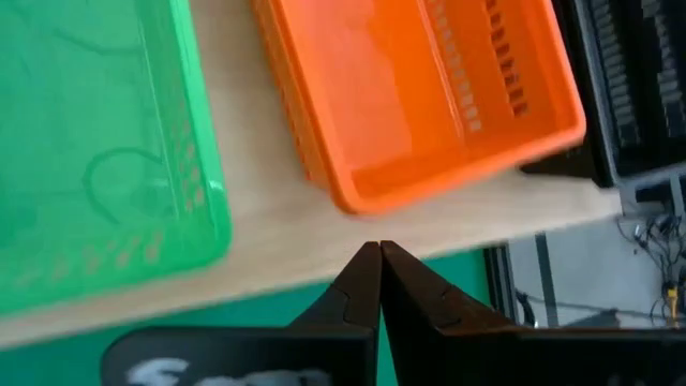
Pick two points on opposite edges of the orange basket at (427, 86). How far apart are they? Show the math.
Actual span ≈ 11.3 cm
Opposite edges: (287, 115), (559, 33)
Span in pixels = √((559 − 287)² + (115 − 33)²) = 284 px
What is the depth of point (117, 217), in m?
0.126
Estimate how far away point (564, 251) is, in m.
1.608
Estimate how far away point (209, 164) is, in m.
0.089
